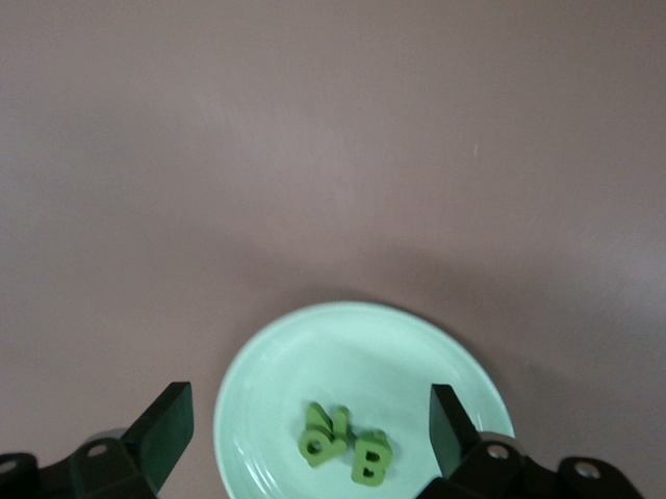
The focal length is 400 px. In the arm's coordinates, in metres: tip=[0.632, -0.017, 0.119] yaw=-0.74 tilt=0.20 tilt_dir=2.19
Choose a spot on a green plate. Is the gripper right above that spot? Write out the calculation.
Green plate: at (368, 358)
Where the gripper would land: (354, 335)
Error right in the picture: about 0.010 m
Error up in the picture: about -0.015 m
Picture right, in the arm's axes = (cos(yaw), sin(yaw)) = (cos(-0.74), sin(-0.74)) = (0.738, -0.674)
Picture up, in the arm's axes = (-sin(yaw), cos(yaw)) = (0.674, 0.738)
Move = error right * picture right + error up * picture up = 0.010 * (0.738, -0.674) + (-0.015) * (0.674, 0.738) = (-0.003, -0.018) m
New position = tip + move = (0.632, -0.017) + (-0.003, -0.018) = (0.629, -0.035) m
Distance to move = sqrt((-0.003)^2 + (-0.018)^2) = 0.018 m
Lined up (within 0.02 m)? 0.018 < 0.02, so yes
